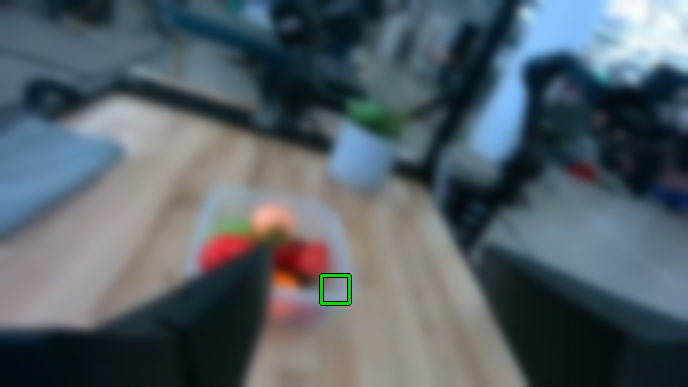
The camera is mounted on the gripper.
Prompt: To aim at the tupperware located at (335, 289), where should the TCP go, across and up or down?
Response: Pointing the fingers straight at the tupperware located at (335, 289) calls for a shift of 2.3 cm left and 16.6 cm down.

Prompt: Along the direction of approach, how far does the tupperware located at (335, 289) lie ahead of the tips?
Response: To be level with the tupperware located at (335, 289), the gripper must still advance 22.3 cm.

